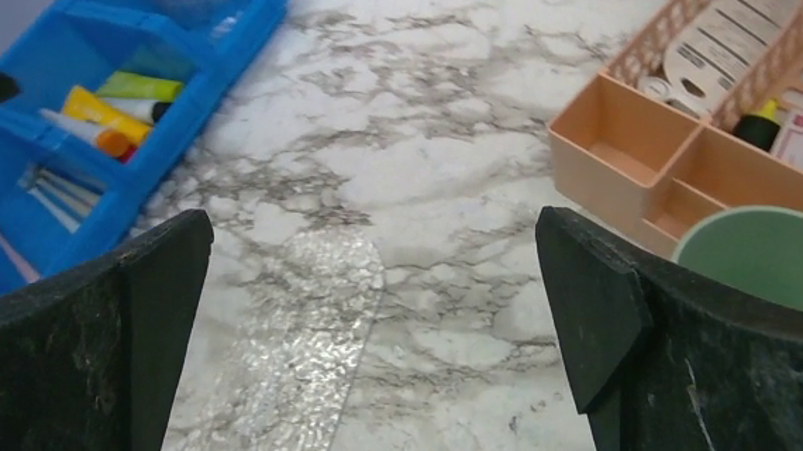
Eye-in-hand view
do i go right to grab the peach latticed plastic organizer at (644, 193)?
yes
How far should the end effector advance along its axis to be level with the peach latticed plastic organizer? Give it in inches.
4.9
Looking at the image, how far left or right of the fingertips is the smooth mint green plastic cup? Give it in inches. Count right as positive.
7.9
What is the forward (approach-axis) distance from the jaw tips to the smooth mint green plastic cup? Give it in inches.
2.1
